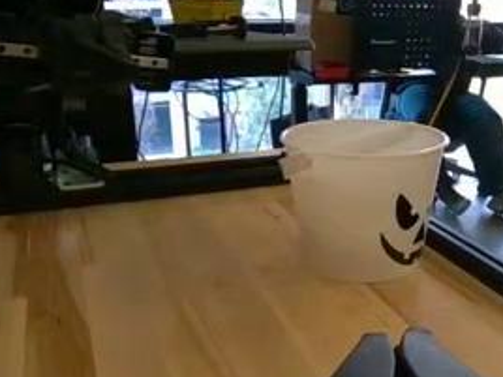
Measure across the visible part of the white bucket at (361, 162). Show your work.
Actual span ≈ 11.7 cm
Edges: (295, 200), (432, 200)
Span in the image = 432 - 295 = 137 px
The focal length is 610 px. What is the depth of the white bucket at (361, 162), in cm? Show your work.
Distance = focal length × actual span / span in the image = 610 × 11.7 / 137 = 52.1 cm
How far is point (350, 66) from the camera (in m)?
2.447
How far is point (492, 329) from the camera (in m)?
0.461
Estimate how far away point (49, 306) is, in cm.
47.9
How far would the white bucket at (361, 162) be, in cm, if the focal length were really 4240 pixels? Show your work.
Distance = focal length × actual span / span in the image = 4240 × 11.7 / 137 = 362.1 cm
